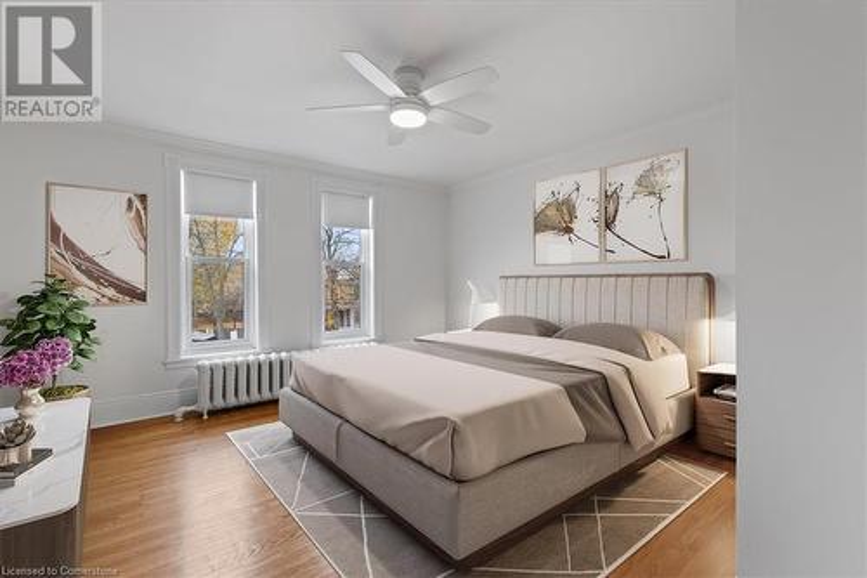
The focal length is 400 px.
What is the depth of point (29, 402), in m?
1.744
